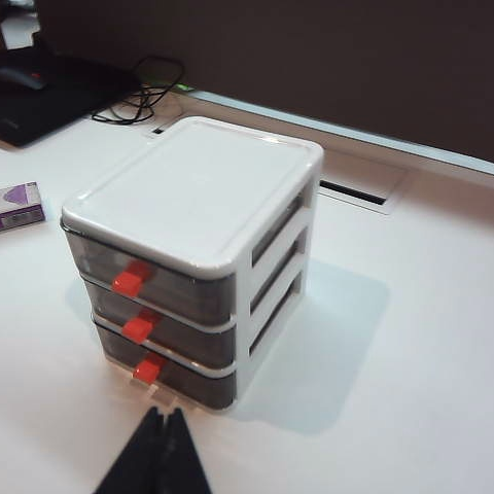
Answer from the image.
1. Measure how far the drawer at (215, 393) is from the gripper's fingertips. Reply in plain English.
About 0.266 metres.
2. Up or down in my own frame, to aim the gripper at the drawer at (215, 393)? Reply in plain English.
Move the gripper down.
